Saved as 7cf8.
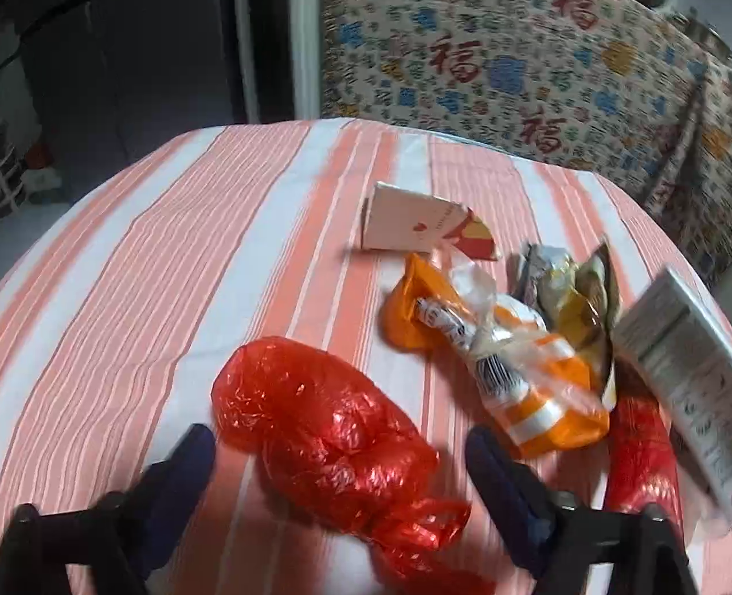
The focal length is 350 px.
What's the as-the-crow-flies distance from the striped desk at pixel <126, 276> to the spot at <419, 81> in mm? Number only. 720
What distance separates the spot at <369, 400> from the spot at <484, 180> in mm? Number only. 228
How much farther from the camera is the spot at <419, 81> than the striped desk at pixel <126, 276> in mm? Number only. 484
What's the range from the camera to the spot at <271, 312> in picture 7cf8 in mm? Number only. 170
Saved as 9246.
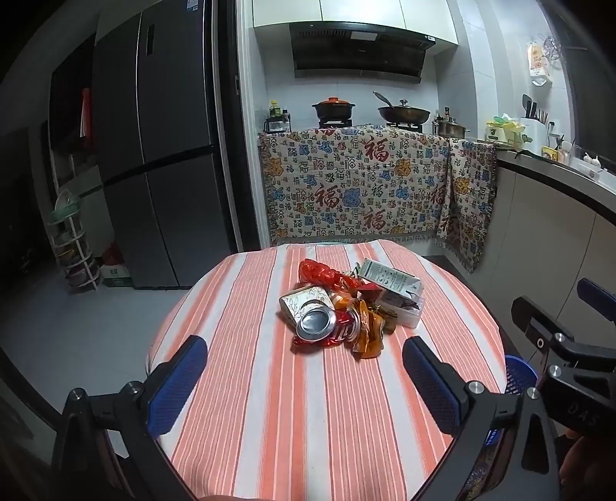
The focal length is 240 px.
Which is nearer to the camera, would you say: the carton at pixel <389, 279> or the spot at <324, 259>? carton at pixel <389, 279>
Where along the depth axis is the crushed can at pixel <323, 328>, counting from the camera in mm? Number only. 323
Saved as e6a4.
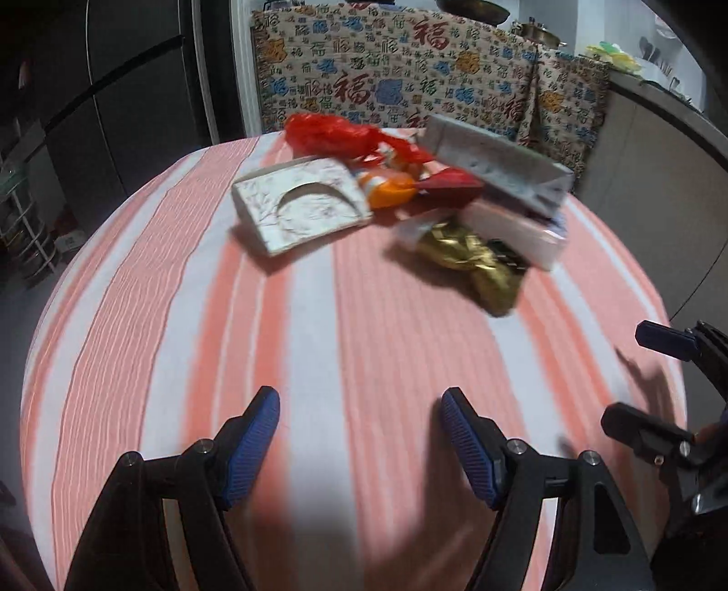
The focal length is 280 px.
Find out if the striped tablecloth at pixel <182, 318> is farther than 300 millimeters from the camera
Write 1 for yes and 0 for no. 0
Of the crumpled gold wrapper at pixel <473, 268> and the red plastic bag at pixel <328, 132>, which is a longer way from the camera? red plastic bag
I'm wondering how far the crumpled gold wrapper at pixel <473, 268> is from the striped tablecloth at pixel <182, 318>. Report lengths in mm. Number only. 176
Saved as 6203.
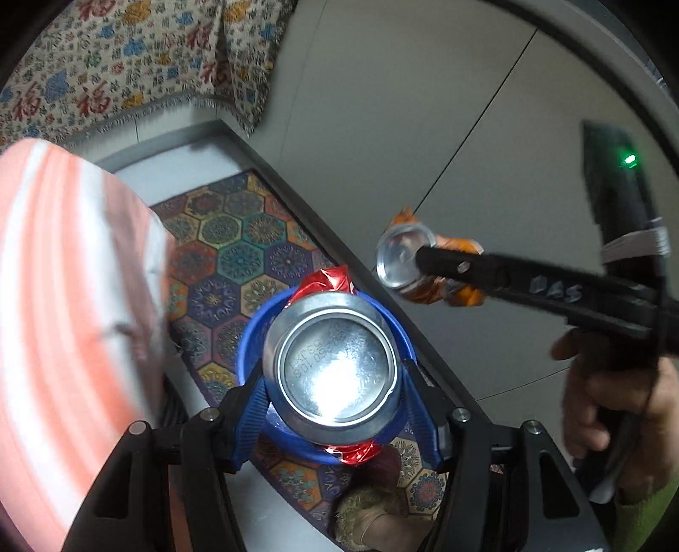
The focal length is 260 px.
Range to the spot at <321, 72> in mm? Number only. 385
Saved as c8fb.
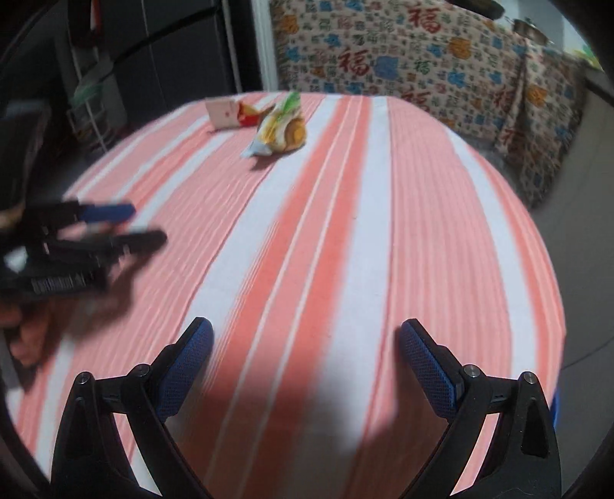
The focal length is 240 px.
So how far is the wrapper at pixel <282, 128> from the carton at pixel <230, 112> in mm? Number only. 109
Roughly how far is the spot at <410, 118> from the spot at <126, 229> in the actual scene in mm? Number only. 371
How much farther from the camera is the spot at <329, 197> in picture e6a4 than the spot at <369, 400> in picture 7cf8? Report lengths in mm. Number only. 68
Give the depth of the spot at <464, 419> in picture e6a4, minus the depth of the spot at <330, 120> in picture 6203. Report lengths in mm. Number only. -356
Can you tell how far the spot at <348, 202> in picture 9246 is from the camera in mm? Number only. 1061
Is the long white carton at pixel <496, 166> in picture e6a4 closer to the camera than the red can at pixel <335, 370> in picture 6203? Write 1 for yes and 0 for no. 0
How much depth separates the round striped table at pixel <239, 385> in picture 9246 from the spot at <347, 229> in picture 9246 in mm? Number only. 846
